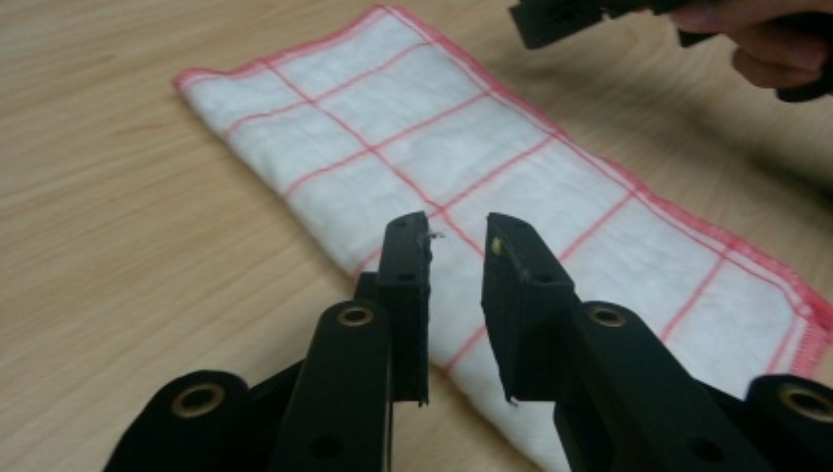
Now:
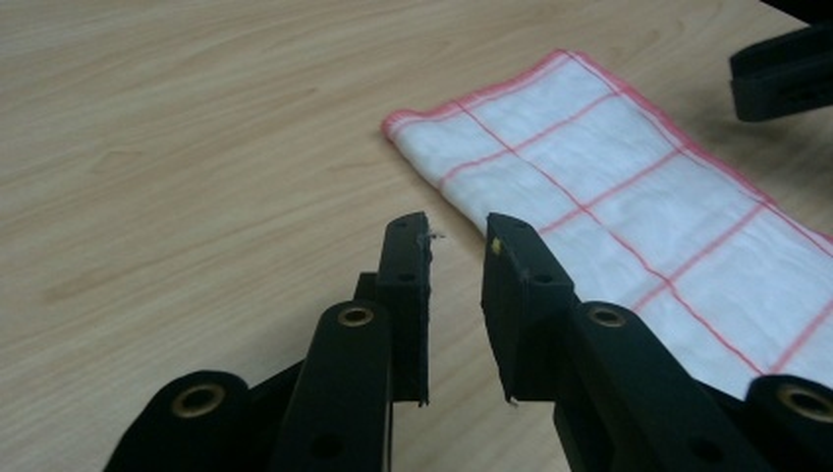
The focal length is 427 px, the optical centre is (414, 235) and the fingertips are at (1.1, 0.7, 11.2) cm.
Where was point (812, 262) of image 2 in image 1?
[592, 184]
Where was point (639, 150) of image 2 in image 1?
[442, 94]
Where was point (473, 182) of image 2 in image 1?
[254, 131]
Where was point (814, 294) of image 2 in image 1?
[588, 211]
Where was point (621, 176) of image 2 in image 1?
[418, 118]
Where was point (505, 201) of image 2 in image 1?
[284, 146]
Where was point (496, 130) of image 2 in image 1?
[298, 84]
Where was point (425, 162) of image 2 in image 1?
[211, 117]
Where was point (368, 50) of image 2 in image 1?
[181, 15]
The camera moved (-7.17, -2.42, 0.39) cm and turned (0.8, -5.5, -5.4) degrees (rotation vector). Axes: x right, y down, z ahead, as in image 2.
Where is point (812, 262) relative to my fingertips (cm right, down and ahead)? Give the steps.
Match in image 1: (592, 184)
Lens distortion: small
With the camera's turn undone = (592, 184) rotated by (-0.8, 5.5, 5.4) degrees = (646, 208)
Disparity in x = 646 - 812 = -166 px
Pixels from centre = 646 - 414 = 232 px
Depth = (focal length * move right - pixels from centre * move ahead) / disparity = (427 * (-7.17) - 232 * 0.39) / (-166) = (-3061.59 - 90.48) / (-166) = -3152.07 / (-166) = 19.0 cm
Right of the camera ~ 17.9 cm
Down from the camera ~ 1.2 cm
From the fingertips = (right, down, depth) - fingertips = (17.9, 1.2, 19.0) - (1.1, 0.7, 11.2) = (16.8, 0.5, 7.8) cm
Is that point where the fingertips would close? no
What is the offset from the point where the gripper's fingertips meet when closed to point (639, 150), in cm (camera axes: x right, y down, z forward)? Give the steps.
Match in image 1: (442, 94)
Lens distortion: small
With the camera's turn undone = (442, 94) rotated by (-0.8, 5.5, 5.4) degrees = (496, 104)
Disparity in x = 496 - 639 = -143 px
Pixels from centre = 496 - 414 = 82 px
Depth = (focal length * move right - pixels from centre * move ahead) / disparity = (427 * (-7.17) - 82 * 0.39) / (-143) = (-3061.59 - 31.98) / (-143) = -3093.57 / (-143) = 21.6 cm
Right of the camera = (x - centre x) * depth / focal length = (639 - 414) * 21.6 / 427 = 11.4 cm
Down from the camera = (y - centre y) * depth / focal length = (150 - 235) * 21.6 / 427 = -4.3 cm
From the fingertips = (right, down, depth) - fingertips = (11.4, -4.3, 21.6) - (1.1, 0.7, 11.2) = (10.3, -5.0, 10.4) cm
Is that point where the fingertips would close? no
